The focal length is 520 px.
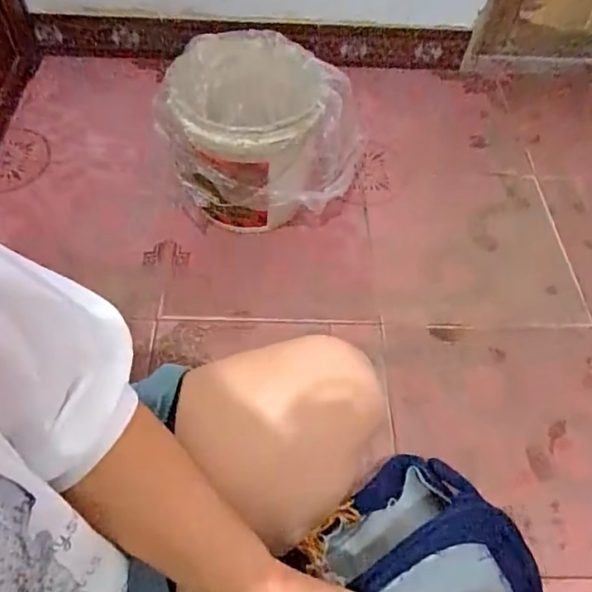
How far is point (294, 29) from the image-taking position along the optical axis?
54.69 inches

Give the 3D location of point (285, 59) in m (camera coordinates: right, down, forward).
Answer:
(-0.020, -0.455, 0.987)

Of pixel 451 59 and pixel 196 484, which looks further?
pixel 451 59

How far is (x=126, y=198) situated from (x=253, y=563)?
913 millimetres

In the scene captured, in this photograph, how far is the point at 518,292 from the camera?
3.342 ft

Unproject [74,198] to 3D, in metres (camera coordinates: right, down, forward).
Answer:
(-0.488, -0.216, 1.126)

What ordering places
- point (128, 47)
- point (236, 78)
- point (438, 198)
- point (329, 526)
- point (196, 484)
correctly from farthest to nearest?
point (128, 47) → point (438, 198) → point (236, 78) → point (329, 526) → point (196, 484)

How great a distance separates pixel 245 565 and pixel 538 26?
1.567 m

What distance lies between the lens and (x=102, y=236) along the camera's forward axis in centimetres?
114.6

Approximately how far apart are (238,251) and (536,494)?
67.2cm

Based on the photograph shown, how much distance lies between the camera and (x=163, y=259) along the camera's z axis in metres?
1.039

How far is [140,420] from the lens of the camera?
38.9cm

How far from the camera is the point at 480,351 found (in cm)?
96.9

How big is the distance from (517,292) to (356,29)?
0.789 meters

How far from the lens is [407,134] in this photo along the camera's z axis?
140.1 centimetres

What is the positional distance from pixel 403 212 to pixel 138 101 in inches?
25.83

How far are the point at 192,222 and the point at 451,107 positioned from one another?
0.831m

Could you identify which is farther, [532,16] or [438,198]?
[532,16]

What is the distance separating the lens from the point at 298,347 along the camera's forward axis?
46.0 centimetres

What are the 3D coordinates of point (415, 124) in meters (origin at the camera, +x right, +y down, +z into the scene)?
(0.323, -0.465, 1.408)

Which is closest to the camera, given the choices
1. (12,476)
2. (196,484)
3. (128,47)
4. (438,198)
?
(12,476)

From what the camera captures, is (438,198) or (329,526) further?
(438,198)

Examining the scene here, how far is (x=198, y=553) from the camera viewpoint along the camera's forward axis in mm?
357
